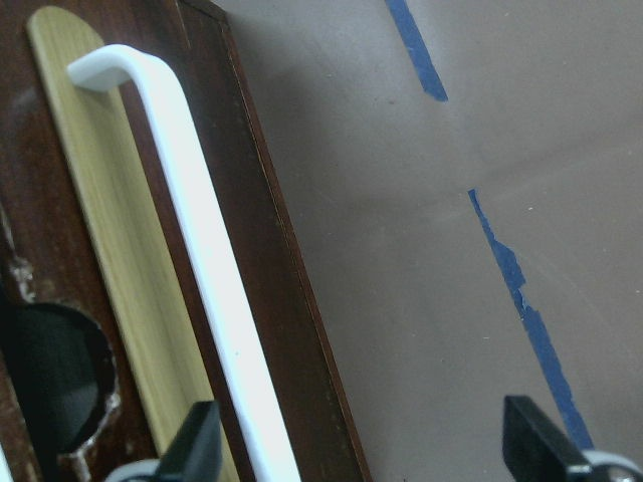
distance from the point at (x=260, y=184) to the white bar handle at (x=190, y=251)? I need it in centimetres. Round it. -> 15 centimetres
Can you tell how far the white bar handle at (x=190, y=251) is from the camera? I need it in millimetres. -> 136 millimetres
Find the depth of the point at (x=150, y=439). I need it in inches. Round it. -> 6 inches
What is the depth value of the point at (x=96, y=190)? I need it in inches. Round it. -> 6 inches
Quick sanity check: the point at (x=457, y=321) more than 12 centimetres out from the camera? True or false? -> True
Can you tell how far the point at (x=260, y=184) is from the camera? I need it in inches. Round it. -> 11 inches
